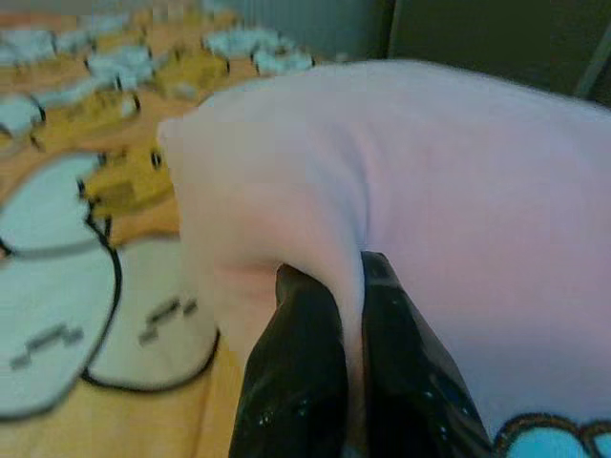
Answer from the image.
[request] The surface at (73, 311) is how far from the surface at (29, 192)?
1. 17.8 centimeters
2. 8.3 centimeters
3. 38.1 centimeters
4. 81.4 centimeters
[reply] 1
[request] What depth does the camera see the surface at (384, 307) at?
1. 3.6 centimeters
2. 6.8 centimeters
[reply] 2
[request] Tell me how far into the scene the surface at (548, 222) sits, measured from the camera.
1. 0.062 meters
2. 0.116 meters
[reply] 2
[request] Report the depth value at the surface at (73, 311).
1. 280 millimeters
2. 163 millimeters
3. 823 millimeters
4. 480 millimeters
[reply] 1
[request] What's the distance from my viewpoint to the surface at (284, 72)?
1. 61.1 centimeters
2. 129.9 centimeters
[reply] 1
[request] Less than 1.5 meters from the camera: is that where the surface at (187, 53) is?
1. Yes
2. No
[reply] 1
